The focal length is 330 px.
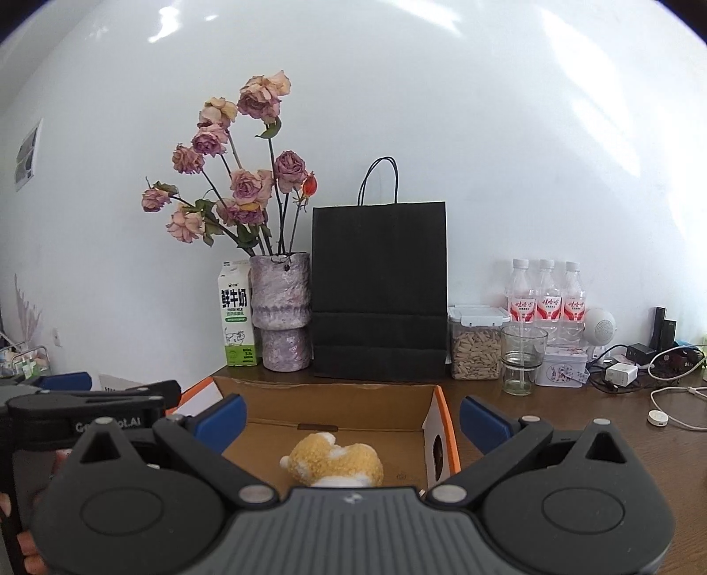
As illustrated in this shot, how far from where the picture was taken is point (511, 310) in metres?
0.591

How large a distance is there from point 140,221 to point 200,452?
1018mm

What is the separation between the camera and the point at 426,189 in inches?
24.75

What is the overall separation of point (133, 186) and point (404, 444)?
102.7cm

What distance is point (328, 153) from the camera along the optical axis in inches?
25.79

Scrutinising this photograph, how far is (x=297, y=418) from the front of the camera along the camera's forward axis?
0.447 m

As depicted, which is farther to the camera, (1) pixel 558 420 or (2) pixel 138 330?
(2) pixel 138 330

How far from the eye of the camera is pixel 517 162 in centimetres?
57.3

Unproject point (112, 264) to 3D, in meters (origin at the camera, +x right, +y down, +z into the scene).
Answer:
(-0.817, -0.185, 0.876)

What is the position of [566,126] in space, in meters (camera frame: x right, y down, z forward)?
(0.471, -0.429, 0.522)

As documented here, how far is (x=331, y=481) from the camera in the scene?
0.264 m

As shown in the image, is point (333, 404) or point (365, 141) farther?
point (365, 141)

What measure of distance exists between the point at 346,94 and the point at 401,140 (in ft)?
0.571

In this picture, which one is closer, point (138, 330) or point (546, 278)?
point (546, 278)

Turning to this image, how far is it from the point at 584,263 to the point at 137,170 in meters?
1.238

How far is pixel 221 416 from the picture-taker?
10.7 cm

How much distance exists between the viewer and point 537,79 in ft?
1.671
